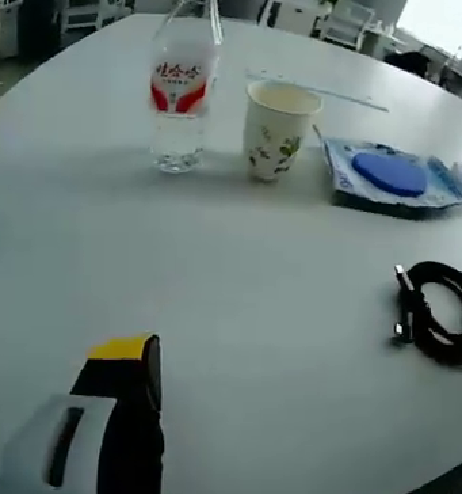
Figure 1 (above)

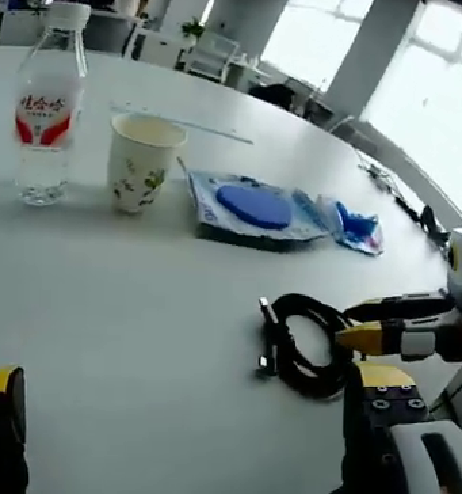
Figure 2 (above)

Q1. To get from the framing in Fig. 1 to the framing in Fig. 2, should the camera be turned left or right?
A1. Right.

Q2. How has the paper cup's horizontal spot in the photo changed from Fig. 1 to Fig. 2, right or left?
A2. Left.

